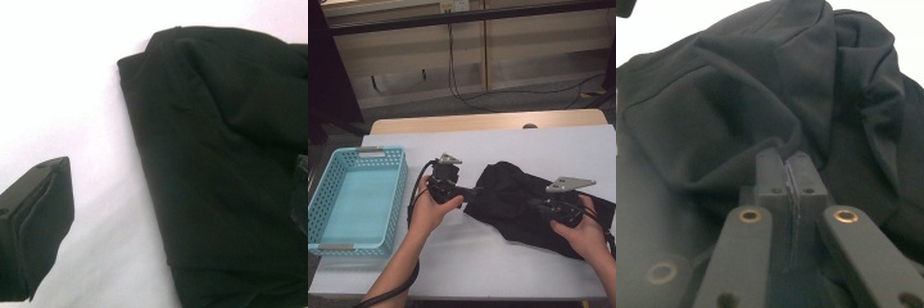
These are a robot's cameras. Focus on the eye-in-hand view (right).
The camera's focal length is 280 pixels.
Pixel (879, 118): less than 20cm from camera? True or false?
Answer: True.
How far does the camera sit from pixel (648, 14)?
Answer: 26.6cm.
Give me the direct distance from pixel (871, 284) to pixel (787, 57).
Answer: Estimated: 12.9cm.
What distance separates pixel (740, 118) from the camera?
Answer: Depth: 16.0cm.
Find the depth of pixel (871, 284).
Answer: Depth: 5.3cm.
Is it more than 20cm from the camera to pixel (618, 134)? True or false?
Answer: False.
